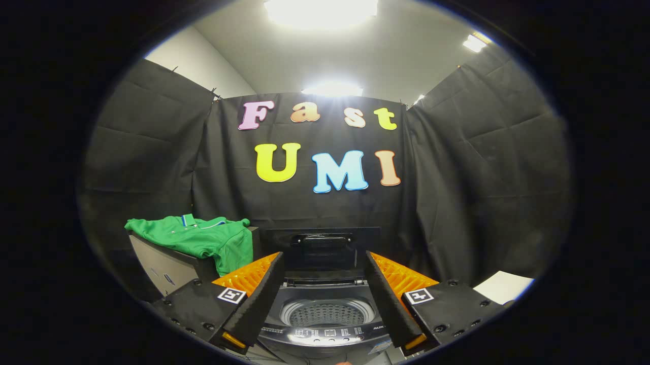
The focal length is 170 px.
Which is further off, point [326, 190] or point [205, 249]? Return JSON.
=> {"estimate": "point [326, 190]"}
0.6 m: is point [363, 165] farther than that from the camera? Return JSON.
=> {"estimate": true}
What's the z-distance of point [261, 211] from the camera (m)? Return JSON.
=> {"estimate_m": 1.015}
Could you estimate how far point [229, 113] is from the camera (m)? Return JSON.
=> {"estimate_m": 1.075}
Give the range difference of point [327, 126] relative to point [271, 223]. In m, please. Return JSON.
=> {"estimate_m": 0.172}
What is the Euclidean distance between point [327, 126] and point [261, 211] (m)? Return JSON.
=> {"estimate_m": 0.845}
